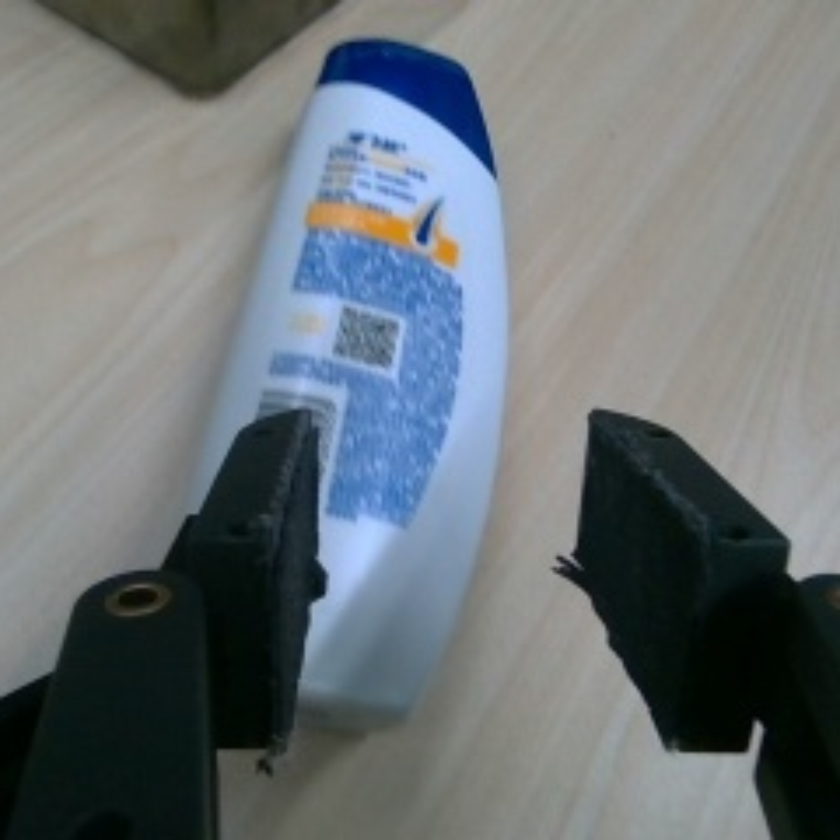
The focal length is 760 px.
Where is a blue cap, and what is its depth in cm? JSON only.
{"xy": [386, 64], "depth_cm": 19.6}
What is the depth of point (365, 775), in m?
0.150
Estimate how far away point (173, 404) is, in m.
0.182
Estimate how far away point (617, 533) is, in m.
0.090
